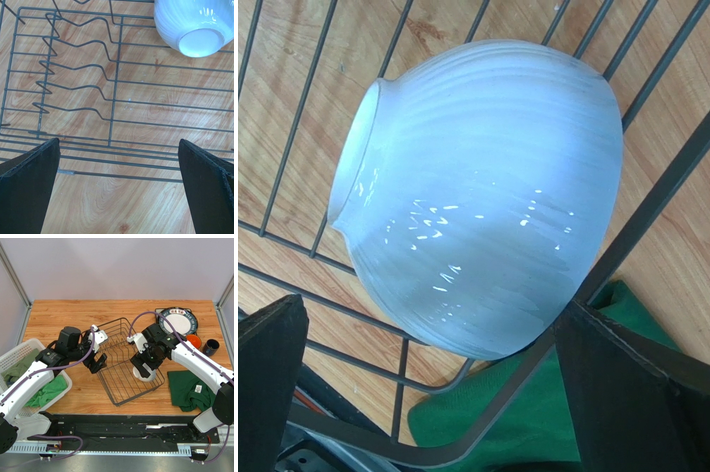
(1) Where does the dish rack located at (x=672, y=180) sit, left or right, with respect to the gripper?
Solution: Right.
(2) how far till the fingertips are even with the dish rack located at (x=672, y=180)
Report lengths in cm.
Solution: 1.9 centimeters.
